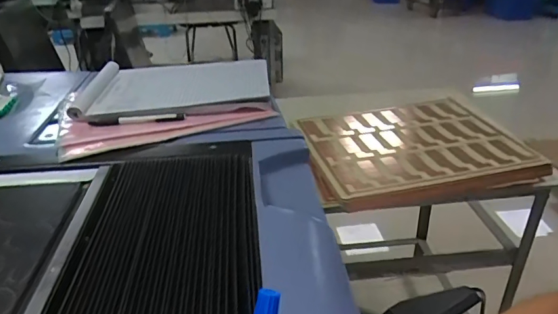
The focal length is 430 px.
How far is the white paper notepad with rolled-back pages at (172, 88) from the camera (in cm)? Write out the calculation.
Opposite edges: (67, 109), (270, 92)
Actual size ≈ 33.8 cm
Apparent size = √((270 - 67)² + (109 - 92)²) = 204 px
Distance from the camera = focal length × actual size / apparent size = 430 × 33.8 / 204 = 71.2 cm
